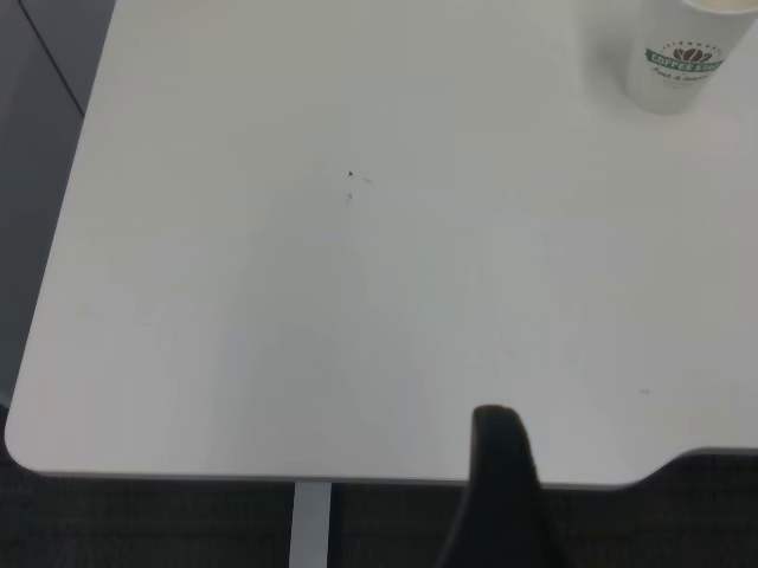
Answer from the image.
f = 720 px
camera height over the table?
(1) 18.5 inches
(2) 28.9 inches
1
